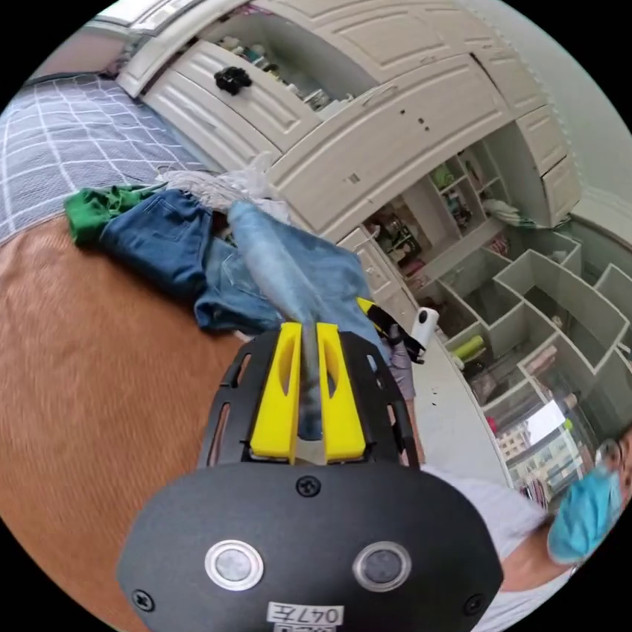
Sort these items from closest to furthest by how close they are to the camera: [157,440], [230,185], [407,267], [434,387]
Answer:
[157,440]
[230,185]
[434,387]
[407,267]

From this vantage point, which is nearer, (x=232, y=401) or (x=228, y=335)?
(x=232, y=401)

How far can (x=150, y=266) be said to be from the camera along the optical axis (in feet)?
1.121

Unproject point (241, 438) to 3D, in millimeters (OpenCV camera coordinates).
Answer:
(-25, 41, 61)

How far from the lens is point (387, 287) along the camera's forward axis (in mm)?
1203

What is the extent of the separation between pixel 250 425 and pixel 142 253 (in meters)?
0.450

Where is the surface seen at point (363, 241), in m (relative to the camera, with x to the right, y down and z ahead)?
(0.256, -0.405, 1.080)

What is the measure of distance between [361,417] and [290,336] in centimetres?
5.6

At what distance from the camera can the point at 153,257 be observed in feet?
1.132

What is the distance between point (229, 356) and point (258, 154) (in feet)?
3.381

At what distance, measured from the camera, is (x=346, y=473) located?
0.047 meters

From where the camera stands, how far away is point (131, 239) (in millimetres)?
310

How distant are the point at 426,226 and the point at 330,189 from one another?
1260mm

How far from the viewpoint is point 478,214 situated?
153.9cm

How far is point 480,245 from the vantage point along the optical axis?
1.641m

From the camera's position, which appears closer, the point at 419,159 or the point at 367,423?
the point at 367,423

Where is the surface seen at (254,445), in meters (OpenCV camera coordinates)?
(-0.020, 0.043, 0.060)

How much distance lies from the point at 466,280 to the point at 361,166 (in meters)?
1.687

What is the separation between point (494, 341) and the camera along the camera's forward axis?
114.7 centimetres

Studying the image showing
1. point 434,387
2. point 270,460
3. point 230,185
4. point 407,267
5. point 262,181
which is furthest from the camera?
point 407,267

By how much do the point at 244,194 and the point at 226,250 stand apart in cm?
31.7

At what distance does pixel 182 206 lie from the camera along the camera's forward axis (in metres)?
0.475

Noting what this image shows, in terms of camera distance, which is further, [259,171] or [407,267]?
[407,267]
